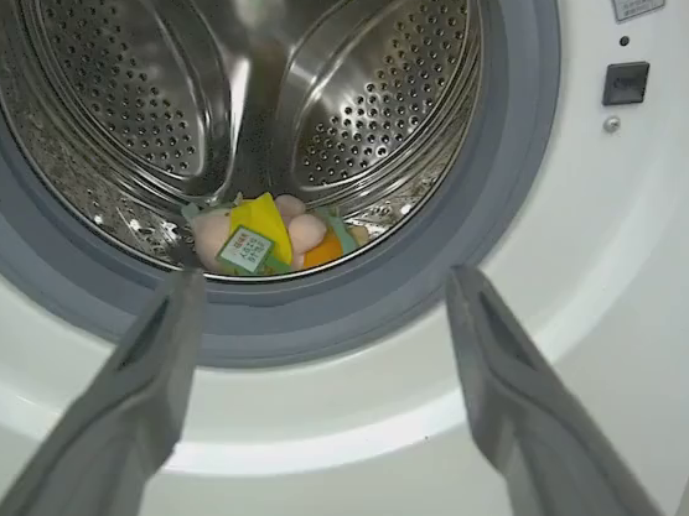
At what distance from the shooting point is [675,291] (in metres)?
0.37

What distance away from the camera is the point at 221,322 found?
41.0 centimetres

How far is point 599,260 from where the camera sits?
0.37 meters

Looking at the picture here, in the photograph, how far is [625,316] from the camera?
1.236 ft

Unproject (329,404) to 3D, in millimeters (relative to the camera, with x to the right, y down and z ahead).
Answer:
(-11, 102, 425)

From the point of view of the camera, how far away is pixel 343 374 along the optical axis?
414mm

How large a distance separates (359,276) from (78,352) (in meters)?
0.19

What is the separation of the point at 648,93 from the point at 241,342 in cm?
28.0

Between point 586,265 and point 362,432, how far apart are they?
19.0 centimetres

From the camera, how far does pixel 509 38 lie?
0.30 meters

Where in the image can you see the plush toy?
(270, 235)

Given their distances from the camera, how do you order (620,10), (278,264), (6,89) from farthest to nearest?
(278,264) > (6,89) > (620,10)

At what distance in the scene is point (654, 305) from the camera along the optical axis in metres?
0.38

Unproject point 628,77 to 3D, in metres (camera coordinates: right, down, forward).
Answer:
(0.150, -0.096, 0.319)

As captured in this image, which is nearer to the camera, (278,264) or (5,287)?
(5,287)

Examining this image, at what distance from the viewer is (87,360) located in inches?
15.37

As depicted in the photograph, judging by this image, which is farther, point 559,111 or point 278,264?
point 278,264

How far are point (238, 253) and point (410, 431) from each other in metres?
0.19
